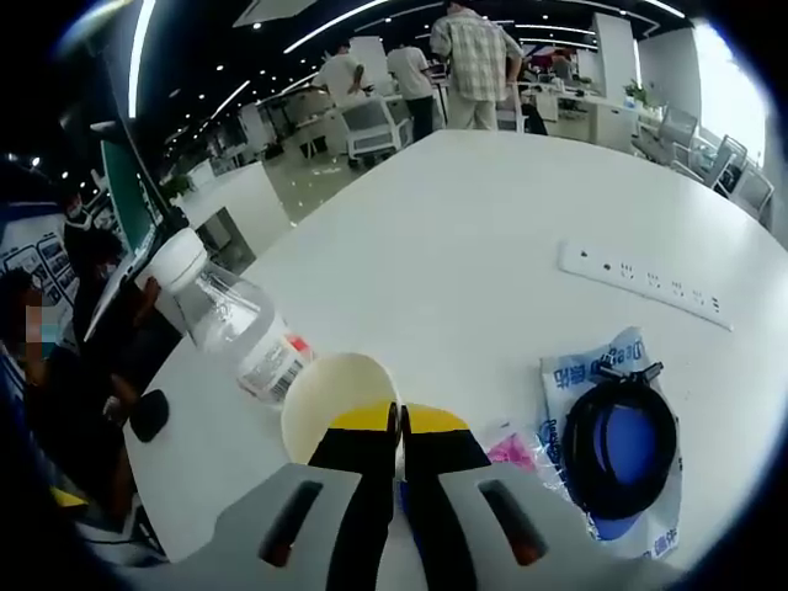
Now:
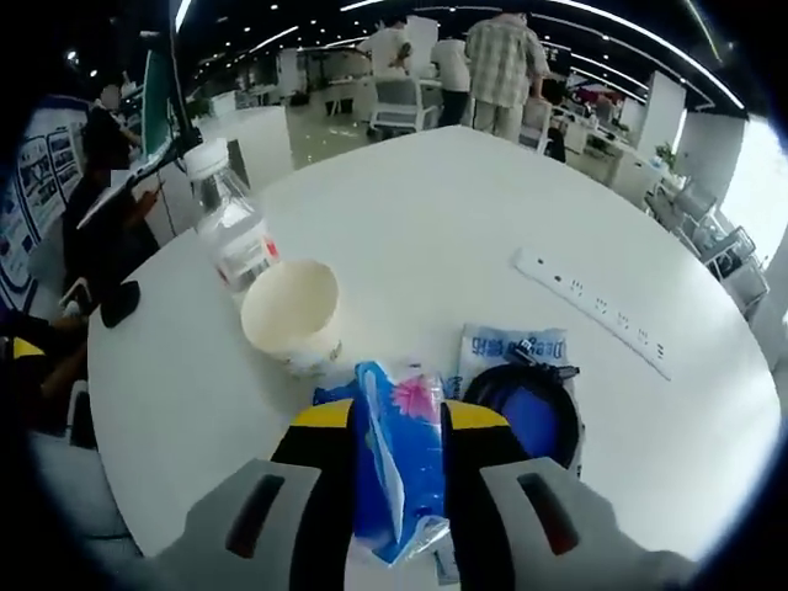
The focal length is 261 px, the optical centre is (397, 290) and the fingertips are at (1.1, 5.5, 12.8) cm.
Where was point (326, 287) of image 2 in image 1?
[375, 380]
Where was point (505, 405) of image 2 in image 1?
[607, 430]
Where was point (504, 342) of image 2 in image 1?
[586, 365]
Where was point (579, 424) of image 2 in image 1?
[673, 418]
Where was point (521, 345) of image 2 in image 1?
[603, 361]
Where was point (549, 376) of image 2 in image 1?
[639, 383]
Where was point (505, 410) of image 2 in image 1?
[607, 436]
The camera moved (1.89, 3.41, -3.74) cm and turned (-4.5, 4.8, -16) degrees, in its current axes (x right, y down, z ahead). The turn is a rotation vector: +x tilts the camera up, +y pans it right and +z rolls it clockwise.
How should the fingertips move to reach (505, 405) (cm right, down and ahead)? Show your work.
Match in image 1: (607, 430)
Lens distortion: too large to triangulate
Depth by eye ≈ 16.8 cm
Right of the camera ≈ 8.0 cm
Down from the camera ≈ 8.5 cm
Offset = (right, down, depth) − fingertips = (8.0, 8.5, 16.8) − (1.1, 5.5, 12.8) = (6.9, 3.0, 4.0) cm
Between the fingers? no
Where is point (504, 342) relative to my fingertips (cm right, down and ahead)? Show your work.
Match in image 1: (586, 365)
Lens distortion: too large to triangulate
Depth by eye ≈ 20.6 cm
Right of the camera ≈ 9.1 cm
Down from the camera ≈ 4.4 cm
Offset = (right, down, depth) − fingertips = (9.1, 4.4, 20.6) − (1.1, 5.5, 12.8) = (8.0, -1.1, 7.8) cm
Between the fingers? no
